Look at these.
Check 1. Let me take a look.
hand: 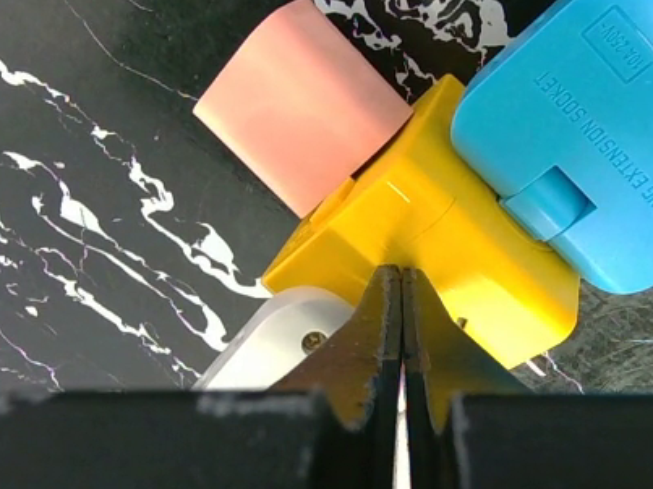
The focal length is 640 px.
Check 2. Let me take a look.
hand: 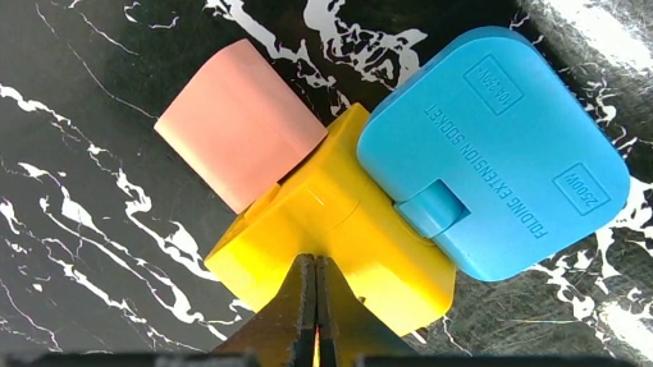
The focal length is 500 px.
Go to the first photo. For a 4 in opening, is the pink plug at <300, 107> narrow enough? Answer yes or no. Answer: yes
